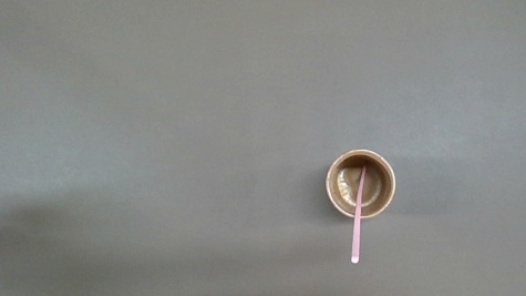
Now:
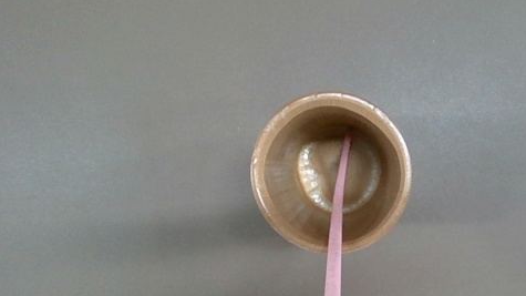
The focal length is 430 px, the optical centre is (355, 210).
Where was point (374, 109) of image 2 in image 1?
[380, 157]
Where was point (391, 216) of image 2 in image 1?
[386, 203]
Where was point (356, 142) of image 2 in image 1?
[368, 169]
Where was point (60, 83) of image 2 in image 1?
[209, 131]
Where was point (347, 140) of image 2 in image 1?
[364, 168]
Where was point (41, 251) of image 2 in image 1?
[191, 222]
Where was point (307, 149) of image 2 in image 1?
[342, 171]
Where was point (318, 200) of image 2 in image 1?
[347, 199]
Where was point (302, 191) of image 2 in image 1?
[339, 194]
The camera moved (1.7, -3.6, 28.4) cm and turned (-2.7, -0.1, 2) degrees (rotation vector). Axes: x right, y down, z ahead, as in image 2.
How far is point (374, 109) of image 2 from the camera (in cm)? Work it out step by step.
Same point in image 1: (380, 157)
Lens distortion: small
With the camera's turn undone = (380, 157) rotated by (2.7, 0.1, -2) degrees = (379, 135)
Parallax in y = 135 - 109 = 26 px
Pixels from centre = 135 - 210 = -75 px
Depth = (focal length * move down - pixels from centre * move ahead) / parallax = (430 * (-3.6) - (-75) * 28.4) / 26 = (-1548 - (-2130)) / 26 = 582 / 26 = 22.4 cm
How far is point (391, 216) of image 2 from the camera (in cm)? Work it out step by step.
Same point in image 1: (386, 203)
Lens distortion: small
With the camera's turn undone = (386, 203) rotated by (2.7, 0.1, -2) degrees = (386, 182)
Parallax in y = 182 - 216 = -34 px
Pixels from centre = 182 - 210 = -28 px
Depth = (focal length * move down - pixels from centre * move ahead) / parallax = (430 * (-3.6) - (-28) * 28.4) / (-34) = (-1548 - (-795.2)) / (-34) = -752.8 / (-34) = 22.1 cm
